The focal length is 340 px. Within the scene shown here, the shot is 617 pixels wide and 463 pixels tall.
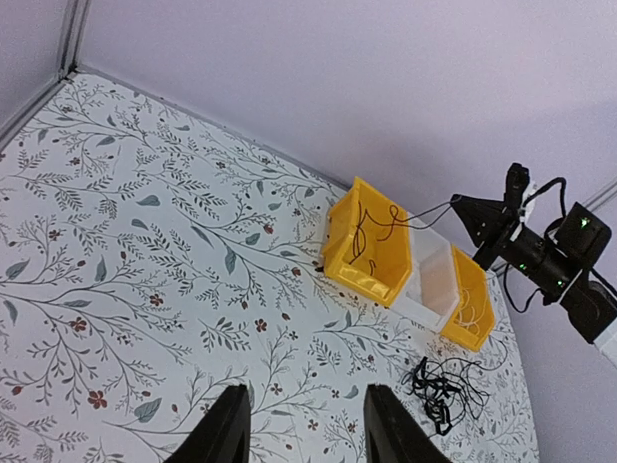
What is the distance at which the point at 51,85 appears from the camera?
41.7cm

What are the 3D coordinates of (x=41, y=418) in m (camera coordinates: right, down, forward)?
(-0.235, 0.166, 0.205)

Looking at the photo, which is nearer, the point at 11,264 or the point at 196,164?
the point at 11,264

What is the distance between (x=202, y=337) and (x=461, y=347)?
1.628 ft

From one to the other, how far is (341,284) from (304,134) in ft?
0.967

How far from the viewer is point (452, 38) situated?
0.457 meters

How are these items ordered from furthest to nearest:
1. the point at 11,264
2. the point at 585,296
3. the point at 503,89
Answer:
1. the point at 503,89
2. the point at 585,296
3. the point at 11,264

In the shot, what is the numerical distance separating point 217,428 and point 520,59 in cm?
65.8

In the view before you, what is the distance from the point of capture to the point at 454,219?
78.0cm

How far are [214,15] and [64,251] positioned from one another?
0.400 meters

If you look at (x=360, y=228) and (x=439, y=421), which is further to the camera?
(x=360, y=228)

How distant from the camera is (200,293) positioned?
376 millimetres

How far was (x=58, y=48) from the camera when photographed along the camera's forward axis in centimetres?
41.0

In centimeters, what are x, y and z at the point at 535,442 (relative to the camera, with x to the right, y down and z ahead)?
(52.7, 49.2, 56.6)

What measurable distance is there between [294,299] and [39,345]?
314mm

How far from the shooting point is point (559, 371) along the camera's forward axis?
64.7 centimetres

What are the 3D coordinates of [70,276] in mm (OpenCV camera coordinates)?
(-248, 48, 294)

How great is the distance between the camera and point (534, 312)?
30.67 inches

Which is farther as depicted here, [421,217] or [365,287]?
[421,217]

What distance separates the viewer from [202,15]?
43.9 cm

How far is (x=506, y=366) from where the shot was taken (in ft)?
2.153

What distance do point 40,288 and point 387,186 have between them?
0.642 metres

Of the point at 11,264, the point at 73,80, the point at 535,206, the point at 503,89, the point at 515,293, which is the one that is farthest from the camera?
the point at 515,293
